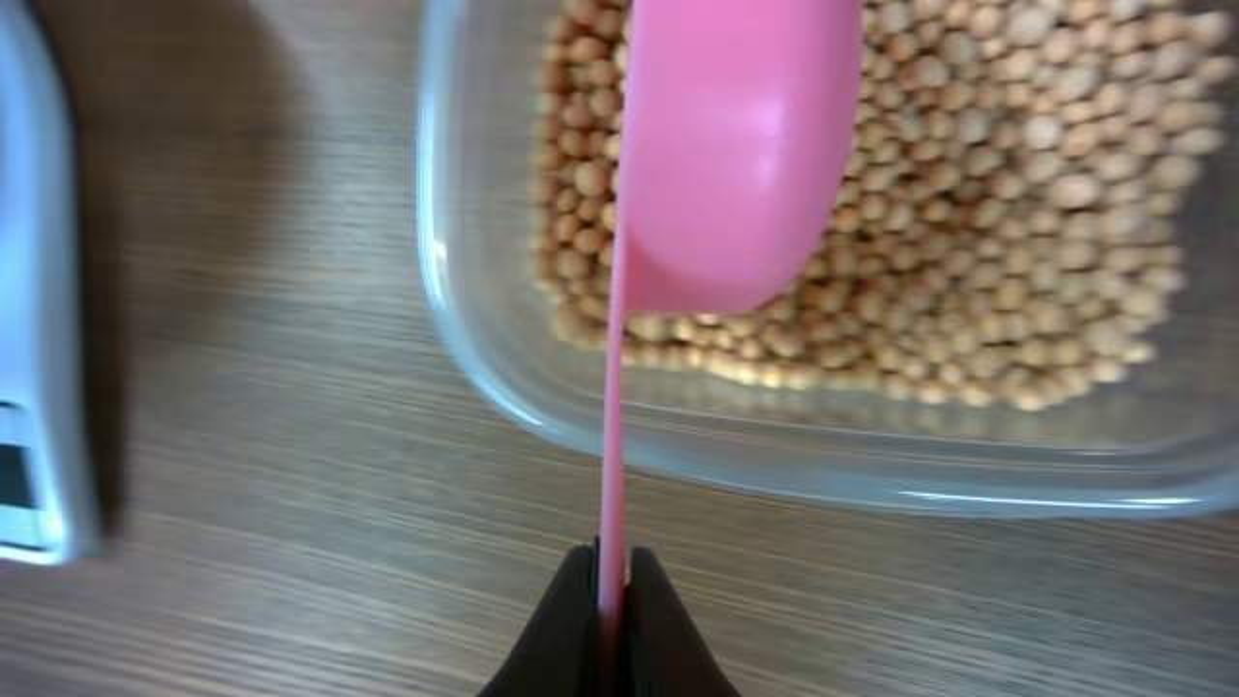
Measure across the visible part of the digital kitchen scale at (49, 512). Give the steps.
Real size ≈ 17.3 cm
Edge pixels: (48, 55), (48, 564)
Size in pixels = 564 - 55 = 509 px
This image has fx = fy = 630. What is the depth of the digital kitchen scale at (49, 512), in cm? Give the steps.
Depth = focal length * real size / size in pixels = 630 * 17.3 / 509 = 21.4 cm
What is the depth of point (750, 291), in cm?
11.7
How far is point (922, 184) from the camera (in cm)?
14.0
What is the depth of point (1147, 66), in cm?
12.0
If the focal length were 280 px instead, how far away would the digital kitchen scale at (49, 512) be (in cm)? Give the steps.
Depth = focal length * real size / size in pixels = 280 * 17.3 / 509 = 9.5 cm
